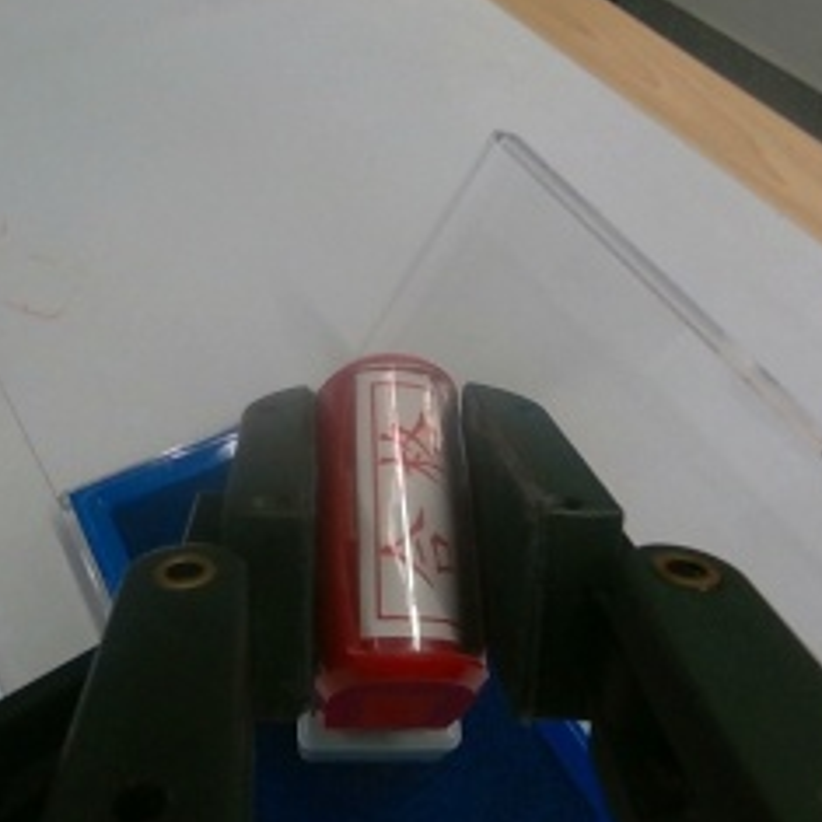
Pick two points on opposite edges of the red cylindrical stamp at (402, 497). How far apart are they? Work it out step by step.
Actual span ≈ 4.4 cm
Opposite edges: (402, 358), (402, 725)
Span in the image = 725 - 358 = 367 px
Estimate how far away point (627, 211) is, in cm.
30.5
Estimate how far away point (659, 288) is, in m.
0.152
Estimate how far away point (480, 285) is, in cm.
19.3
